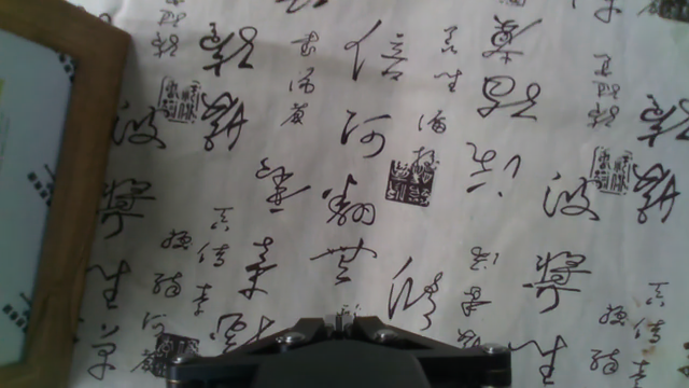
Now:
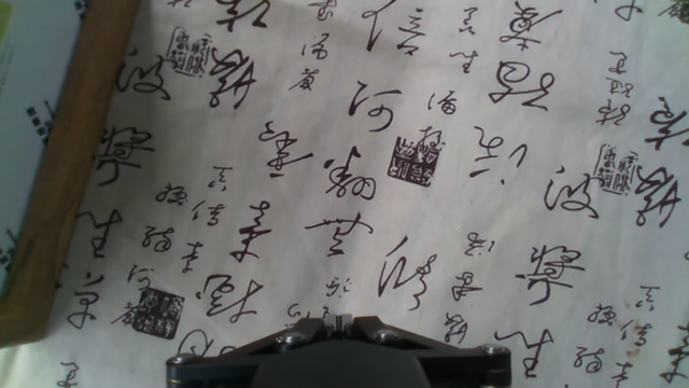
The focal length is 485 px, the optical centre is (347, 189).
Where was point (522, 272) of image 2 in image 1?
[529, 281]
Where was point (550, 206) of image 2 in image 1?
[550, 213]
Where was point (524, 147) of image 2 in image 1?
[518, 157]
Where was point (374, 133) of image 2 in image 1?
[368, 159]
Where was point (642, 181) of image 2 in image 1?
[639, 179]
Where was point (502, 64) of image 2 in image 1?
[487, 79]
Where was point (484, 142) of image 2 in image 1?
[478, 157]
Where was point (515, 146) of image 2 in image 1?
[508, 157]
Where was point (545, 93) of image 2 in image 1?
[532, 103]
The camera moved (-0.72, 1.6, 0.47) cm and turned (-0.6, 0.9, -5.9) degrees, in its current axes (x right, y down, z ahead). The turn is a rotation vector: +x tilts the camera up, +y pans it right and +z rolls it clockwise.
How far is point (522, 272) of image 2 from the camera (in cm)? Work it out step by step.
In image 1: (529, 281)
Lens distortion: small
Without the rotation = (529, 281) rotated by (0.6, -0.9, 5.9) degrees = (510, 293)
Shift in y = 293 - 272 = 21 px
Pixels from centre = 293 - 189 = 104 px
Depth = (focal length × move down - pixels from centre × move ahead) / shift = (485 × 1.6 - 104 × 0.47) / 21 = (776 - 48.88) / 21 = 727.12 / 21 = 34.6 cm
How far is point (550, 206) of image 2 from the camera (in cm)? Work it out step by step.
In image 1: (550, 213)
Lens distortion: small
Without the rotation = (550, 213) rotated by (0.6, -0.9, 5.9) degrees = (538, 228)
Shift in y = 228 - 206 = 22 px
Pixels from centre = 228 - 189 = 39 px
Depth = (focal length × move down - pixels from centre × move ahead) / shift = (485 × 1.6 - 39 × 0.47) / 22 = (776 - 18.33) / 22 = 757.67 / 22 = 34.4 cm
